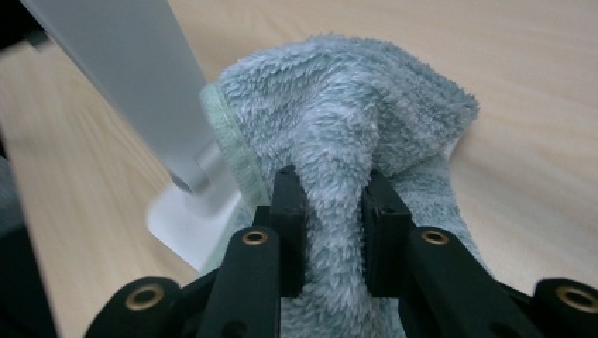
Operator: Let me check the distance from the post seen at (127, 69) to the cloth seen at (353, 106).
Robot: 7.8 centimetres.
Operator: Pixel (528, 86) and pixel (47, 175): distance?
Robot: 33.6 centimetres.
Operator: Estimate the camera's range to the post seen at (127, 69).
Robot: 10.5 centimetres.
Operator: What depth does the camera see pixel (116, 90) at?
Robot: 10.5 centimetres.
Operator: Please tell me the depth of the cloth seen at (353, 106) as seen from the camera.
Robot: 8.9 centimetres.
